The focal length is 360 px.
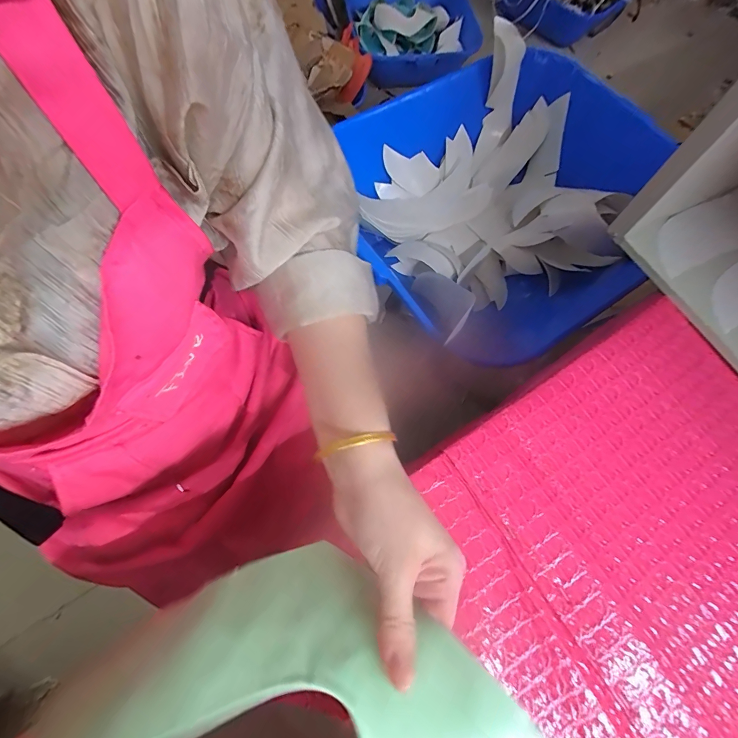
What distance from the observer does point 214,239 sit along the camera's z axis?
0.264 meters

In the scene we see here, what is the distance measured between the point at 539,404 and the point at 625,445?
0.081 metres

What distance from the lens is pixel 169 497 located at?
14.80 inches

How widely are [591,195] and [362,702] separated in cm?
79.6

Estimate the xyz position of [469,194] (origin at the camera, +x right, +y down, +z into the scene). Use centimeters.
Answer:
(20.7, -35.7, 74.5)

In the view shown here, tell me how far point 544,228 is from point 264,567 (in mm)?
725

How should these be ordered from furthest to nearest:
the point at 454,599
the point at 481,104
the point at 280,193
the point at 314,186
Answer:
the point at 481,104
the point at 314,186
the point at 280,193
the point at 454,599

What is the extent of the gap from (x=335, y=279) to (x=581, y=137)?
2.701 ft

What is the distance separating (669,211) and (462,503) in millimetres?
399

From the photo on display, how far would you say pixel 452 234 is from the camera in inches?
29.40

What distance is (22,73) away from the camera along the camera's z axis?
0.136m

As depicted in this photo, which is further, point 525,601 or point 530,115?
point 530,115

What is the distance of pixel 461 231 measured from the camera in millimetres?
748

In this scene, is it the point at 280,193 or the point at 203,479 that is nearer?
the point at 280,193

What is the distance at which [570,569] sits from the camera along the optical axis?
28.0 cm

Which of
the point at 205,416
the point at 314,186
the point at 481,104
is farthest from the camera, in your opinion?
the point at 481,104

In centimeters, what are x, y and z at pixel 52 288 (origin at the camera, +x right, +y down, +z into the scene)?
(-15.7, -4.0, 18.0)

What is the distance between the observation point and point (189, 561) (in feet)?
1.301

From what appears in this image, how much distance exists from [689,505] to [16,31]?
490mm

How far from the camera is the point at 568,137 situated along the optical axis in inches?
31.46

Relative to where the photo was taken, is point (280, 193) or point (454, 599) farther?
point (280, 193)

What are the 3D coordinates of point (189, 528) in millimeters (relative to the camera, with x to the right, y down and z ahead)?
(-196, 174, 397)

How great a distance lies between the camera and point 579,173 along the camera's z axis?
0.848 meters
